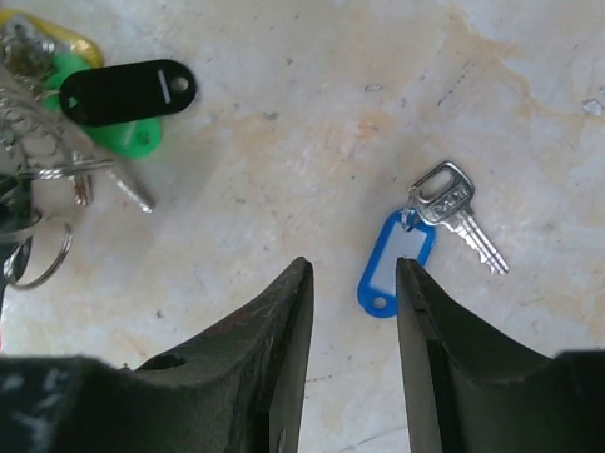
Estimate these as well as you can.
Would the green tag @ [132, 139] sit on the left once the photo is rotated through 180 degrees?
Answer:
no
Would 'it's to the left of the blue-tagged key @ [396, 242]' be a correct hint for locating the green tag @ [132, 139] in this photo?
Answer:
yes
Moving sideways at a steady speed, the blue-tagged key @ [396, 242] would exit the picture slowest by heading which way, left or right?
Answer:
left
